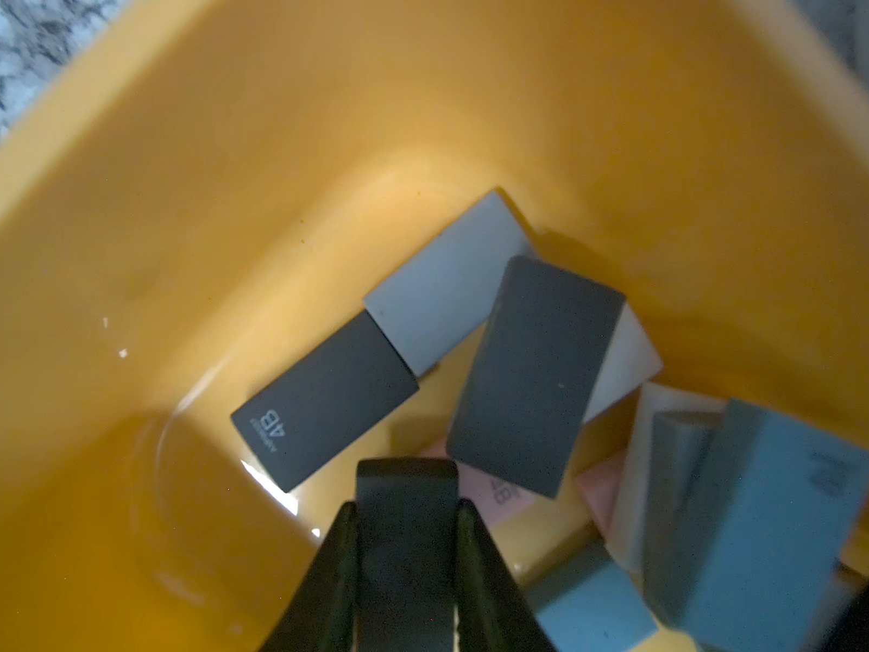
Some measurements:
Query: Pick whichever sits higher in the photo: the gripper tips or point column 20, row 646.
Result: The gripper tips
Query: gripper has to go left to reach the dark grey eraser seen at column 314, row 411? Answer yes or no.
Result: Yes
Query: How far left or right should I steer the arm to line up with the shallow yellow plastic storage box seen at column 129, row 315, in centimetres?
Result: 5.3 cm left
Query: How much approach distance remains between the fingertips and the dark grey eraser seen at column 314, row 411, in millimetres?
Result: 12 mm
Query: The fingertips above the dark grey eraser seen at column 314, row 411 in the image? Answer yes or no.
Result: No
